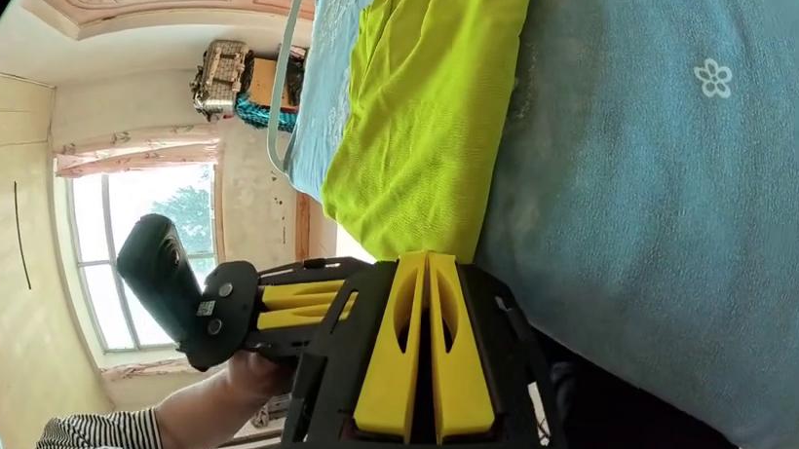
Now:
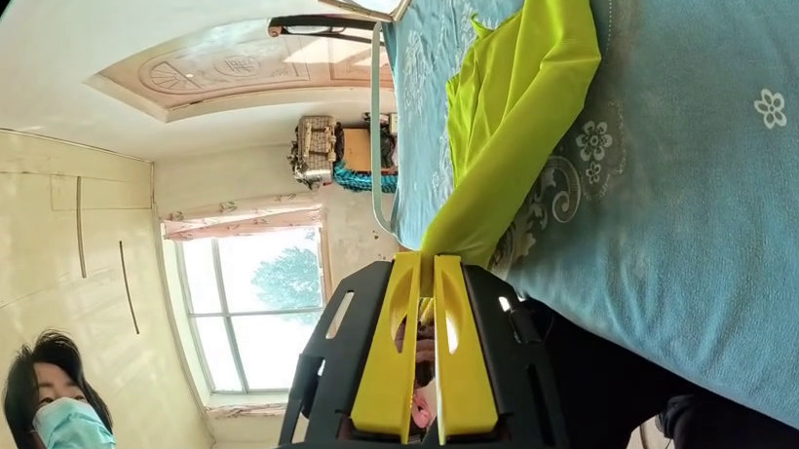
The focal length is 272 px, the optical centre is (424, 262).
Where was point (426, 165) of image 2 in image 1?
[326, 99]
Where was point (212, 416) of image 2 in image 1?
[108, 378]
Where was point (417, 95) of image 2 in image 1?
[333, 26]
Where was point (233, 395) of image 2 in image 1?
[125, 353]
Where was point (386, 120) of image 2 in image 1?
[301, 53]
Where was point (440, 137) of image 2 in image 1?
[345, 71]
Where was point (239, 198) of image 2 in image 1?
[134, 128]
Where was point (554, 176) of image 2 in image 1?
hidden
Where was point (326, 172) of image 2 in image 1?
[228, 104]
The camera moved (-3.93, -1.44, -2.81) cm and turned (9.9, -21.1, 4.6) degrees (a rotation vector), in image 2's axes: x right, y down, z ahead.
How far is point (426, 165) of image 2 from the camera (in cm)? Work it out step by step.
In image 1: (326, 99)
Lens distortion: too large to triangulate
Estimated depth ≈ 79.9 cm
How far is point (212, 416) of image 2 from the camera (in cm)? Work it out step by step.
In image 1: (108, 378)
Lens distortion: too large to triangulate
Estimated depth ≈ 340.5 cm
